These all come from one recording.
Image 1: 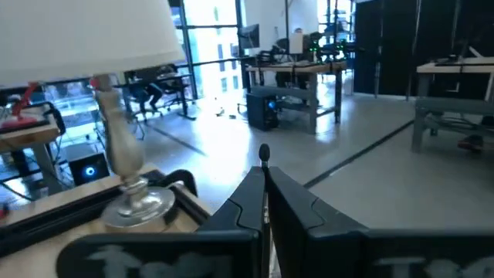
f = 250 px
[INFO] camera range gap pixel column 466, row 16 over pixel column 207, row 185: 3.3 feet
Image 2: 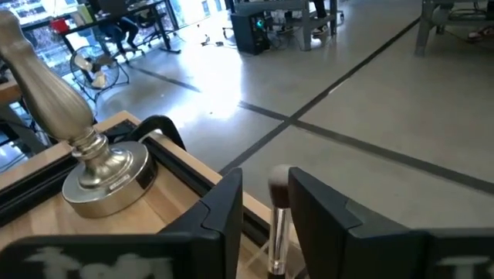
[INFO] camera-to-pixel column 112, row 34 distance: 12.4 feet
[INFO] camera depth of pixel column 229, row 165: 5.4 feet
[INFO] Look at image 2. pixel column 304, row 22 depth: 9.4 feet
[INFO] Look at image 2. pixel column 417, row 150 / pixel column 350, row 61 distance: 4.4 feet
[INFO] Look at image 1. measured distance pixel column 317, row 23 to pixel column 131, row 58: 13.6 feet
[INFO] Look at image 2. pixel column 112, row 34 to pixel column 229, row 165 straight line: 11.0 feet
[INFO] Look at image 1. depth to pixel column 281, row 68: 10.6 feet
